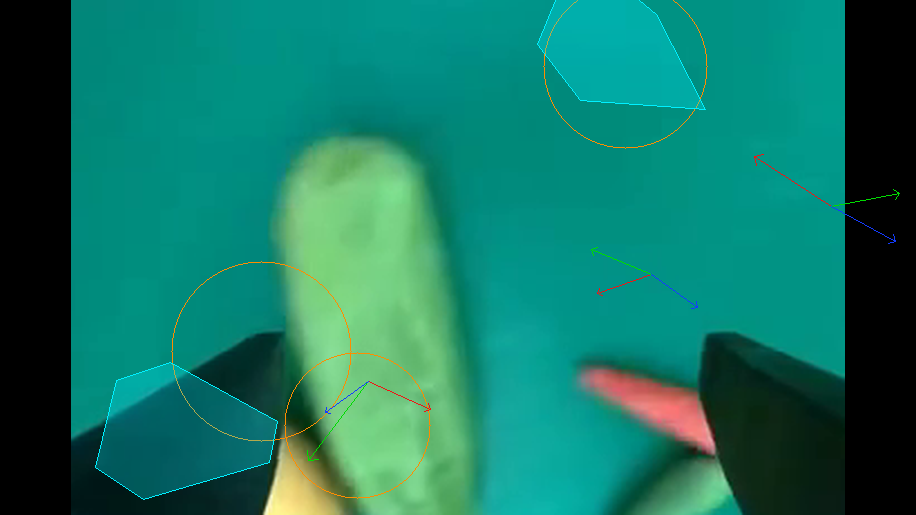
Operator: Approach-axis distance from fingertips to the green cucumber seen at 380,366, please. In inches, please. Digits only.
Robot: 2.9
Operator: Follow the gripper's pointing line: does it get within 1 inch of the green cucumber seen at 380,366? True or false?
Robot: False.
